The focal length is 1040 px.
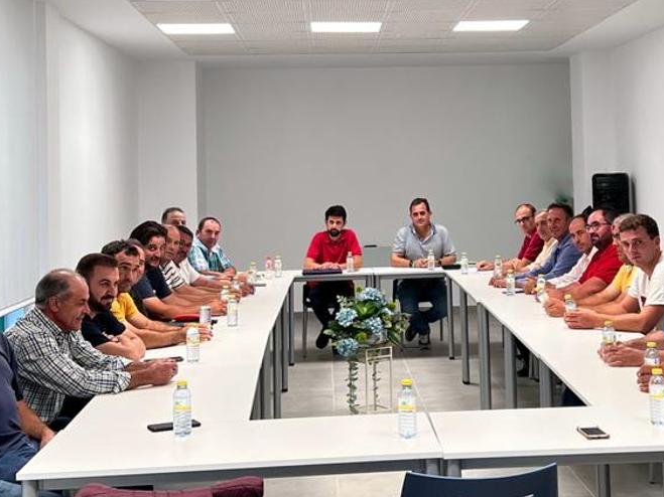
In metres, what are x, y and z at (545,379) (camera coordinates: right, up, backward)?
(0.97, -0.60, -4.70)

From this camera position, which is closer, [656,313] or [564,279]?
[656,313]

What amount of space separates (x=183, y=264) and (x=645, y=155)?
4.90 metres

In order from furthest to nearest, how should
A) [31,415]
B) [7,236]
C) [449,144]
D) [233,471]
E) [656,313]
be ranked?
[449,144] → [7,236] → [656,313] → [31,415] → [233,471]

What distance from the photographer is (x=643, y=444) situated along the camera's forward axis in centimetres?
286

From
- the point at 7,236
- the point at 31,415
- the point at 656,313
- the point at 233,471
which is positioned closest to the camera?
the point at 233,471

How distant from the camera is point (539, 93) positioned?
1223 centimetres

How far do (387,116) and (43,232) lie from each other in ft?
17.0

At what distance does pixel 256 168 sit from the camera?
12.3 meters

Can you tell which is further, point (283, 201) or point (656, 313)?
point (283, 201)

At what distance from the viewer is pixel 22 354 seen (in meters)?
3.94

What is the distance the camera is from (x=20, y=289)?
742cm

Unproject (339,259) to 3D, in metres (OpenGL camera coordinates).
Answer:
(0.07, -0.10, -9.78)

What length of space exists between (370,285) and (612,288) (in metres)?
2.87

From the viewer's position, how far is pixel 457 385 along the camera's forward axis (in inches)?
301

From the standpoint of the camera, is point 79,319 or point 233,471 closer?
point 233,471

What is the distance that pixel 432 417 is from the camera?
10.9 feet

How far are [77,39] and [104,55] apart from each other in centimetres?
99

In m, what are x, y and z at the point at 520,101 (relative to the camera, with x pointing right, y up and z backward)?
(2.23, 1.75, -12.23)

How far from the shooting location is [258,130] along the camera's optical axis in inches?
482

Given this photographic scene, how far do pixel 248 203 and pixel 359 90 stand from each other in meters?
1.85

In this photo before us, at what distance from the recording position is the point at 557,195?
12222mm

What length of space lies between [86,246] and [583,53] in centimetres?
578
